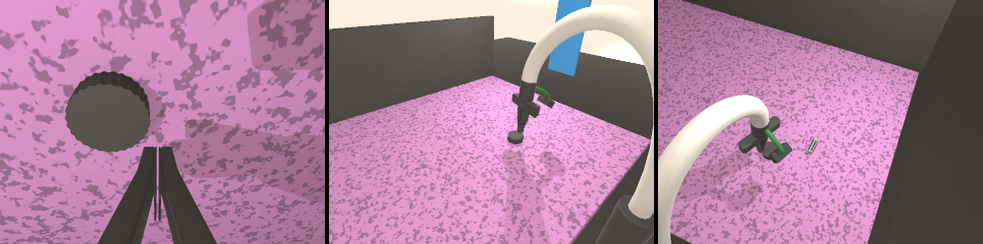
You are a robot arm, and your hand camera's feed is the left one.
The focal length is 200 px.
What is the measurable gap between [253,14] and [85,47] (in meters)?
0.110

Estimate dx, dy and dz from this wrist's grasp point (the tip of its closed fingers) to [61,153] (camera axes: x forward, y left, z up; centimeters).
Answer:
(6.4, 8.7, -0.7)

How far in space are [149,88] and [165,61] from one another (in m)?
0.024

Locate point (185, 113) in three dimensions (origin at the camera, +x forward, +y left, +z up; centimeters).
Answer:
(17.1, -1.9, 0.7)

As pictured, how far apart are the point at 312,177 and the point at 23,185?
0.316 m

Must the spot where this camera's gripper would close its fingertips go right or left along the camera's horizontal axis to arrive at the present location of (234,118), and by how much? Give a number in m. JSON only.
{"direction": "right", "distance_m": 0.065}

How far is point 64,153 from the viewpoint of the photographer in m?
0.182

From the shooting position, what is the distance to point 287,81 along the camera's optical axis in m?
0.162

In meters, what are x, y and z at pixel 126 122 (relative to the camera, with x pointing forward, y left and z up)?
(0.145, 0.025, 0.000)

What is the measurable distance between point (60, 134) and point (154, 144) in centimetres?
8.0

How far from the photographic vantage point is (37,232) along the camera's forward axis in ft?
0.824

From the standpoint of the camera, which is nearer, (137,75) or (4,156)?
(137,75)

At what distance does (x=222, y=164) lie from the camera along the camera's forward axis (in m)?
0.212

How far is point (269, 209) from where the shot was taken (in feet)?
0.898

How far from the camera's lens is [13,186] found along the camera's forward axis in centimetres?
20.0

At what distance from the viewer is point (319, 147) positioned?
0.693ft

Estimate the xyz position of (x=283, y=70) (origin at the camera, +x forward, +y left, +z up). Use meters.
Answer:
(0.156, -0.092, 0.039)

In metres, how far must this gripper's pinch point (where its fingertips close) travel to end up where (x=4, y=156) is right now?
0.147

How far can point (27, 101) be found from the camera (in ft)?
0.493

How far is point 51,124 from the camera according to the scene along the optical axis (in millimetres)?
163

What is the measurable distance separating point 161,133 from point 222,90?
0.063 metres

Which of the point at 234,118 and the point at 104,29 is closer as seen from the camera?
the point at 104,29

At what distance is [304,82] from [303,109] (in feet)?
0.094

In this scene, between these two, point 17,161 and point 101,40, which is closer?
point 101,40
